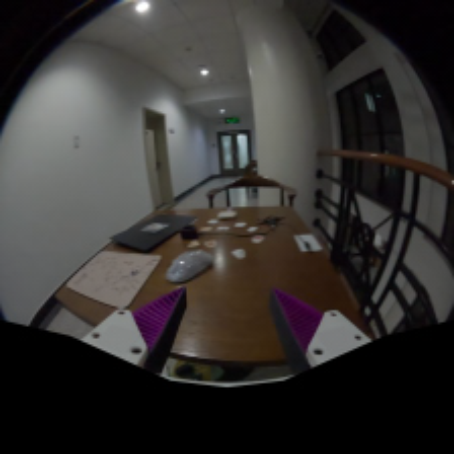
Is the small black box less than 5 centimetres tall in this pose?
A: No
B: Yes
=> B
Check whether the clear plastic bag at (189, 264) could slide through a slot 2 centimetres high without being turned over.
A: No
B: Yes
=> A
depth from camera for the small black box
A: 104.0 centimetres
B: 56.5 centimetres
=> B
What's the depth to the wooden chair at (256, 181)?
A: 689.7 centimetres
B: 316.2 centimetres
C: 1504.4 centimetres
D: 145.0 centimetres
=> D
